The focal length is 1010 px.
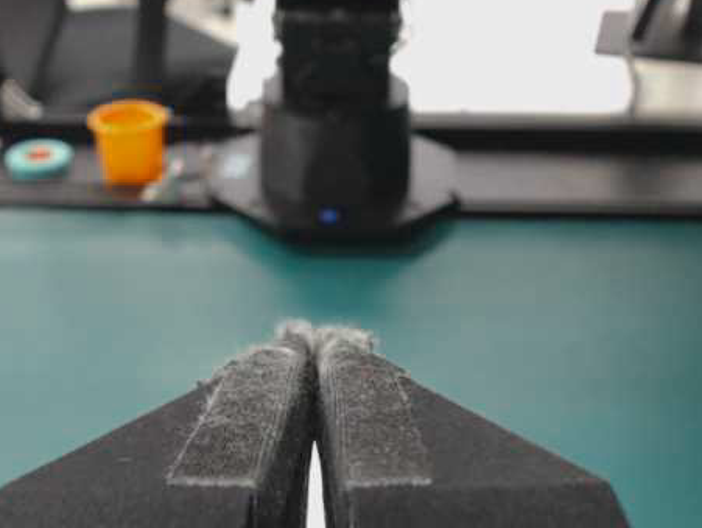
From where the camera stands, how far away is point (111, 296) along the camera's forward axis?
0.709 metres

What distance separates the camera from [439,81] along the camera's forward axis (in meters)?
1.130

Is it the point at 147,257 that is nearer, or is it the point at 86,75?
the point at 147,257

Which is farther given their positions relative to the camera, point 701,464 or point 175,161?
point 175,161

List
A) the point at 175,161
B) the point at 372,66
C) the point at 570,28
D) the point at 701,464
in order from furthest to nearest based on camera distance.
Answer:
1. the point at 570,28
2. the point at 175,161
3. the point at 372,66
4. the point at 701,464

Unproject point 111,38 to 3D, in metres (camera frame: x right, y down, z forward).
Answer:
(-0.447, -0.421, 1.903)

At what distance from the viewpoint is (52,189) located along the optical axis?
0.849 m

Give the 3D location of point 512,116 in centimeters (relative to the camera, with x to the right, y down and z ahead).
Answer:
(15.5, -14.1, 98.1)

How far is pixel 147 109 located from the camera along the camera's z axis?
0.895 m

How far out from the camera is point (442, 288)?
0.736m

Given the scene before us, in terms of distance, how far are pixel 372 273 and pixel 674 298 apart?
0.219 meters

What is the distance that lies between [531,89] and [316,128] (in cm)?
43.2

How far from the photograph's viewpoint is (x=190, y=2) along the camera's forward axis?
286.2 cm

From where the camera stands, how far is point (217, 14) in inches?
108.86

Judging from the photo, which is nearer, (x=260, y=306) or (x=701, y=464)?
(x=701, y=464)

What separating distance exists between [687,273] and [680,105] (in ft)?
1.292

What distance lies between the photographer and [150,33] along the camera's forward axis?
178.9cm

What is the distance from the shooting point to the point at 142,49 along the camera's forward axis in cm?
177.4

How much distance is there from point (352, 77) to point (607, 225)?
249 millimetres

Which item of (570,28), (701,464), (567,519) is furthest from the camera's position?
(570,28)

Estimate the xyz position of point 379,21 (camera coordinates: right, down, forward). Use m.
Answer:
(0.019, -0.170, 0.719)

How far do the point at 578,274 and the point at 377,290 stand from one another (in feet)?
0.506

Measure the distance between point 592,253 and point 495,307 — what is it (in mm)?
121
